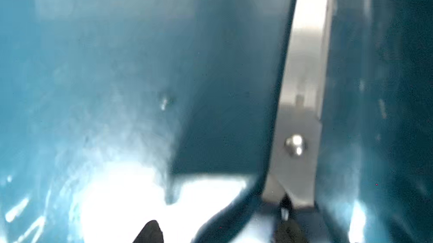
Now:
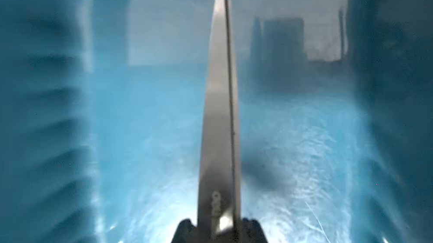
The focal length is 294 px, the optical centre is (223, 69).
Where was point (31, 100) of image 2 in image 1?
out of view
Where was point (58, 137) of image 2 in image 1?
out of view
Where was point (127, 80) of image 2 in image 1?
out of view
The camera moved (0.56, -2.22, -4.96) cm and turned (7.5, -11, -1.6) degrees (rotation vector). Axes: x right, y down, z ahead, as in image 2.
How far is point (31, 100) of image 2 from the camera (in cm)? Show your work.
Same point in image 1: out of view, so can't triangulate
Depth by eye ≈ 12.9 cm
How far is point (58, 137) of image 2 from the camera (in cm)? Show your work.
Same point in image 1: out of view, so can't triangulate
Depth by eye ≈ 14.2 cm
